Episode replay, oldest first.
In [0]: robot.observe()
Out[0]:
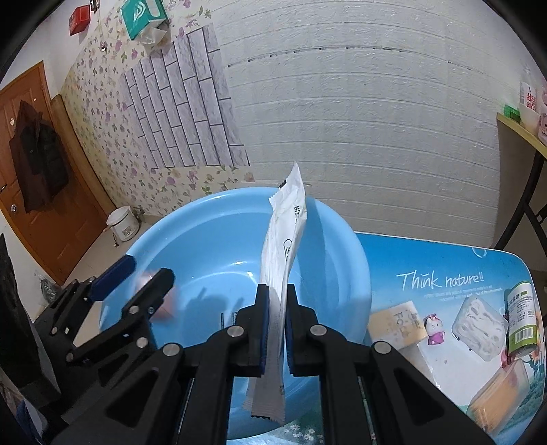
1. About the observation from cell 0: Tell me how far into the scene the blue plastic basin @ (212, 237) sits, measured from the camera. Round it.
27 cm.
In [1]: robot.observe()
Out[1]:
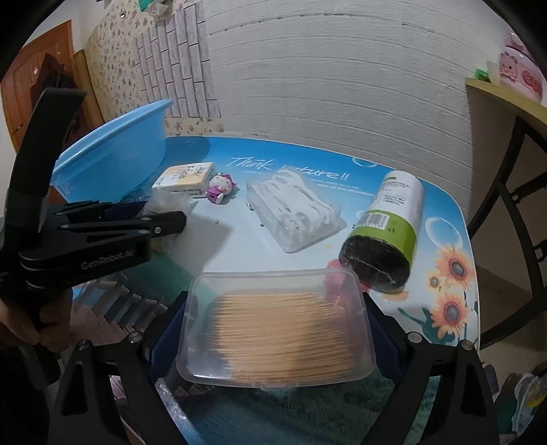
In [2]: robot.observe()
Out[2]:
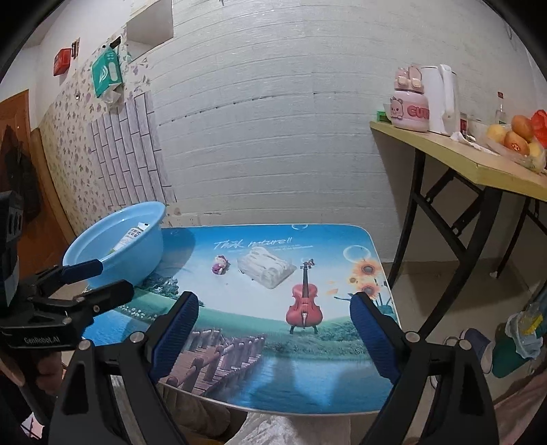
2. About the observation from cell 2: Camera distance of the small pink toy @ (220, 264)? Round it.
33 cm.
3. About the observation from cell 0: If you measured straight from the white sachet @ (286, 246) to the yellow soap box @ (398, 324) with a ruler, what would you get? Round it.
15 cm.
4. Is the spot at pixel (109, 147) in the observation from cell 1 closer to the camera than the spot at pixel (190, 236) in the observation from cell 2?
Yep.
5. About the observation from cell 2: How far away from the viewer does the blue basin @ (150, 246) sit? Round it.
33 cm.
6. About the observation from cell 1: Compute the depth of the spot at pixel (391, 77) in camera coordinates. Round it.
40 cm.
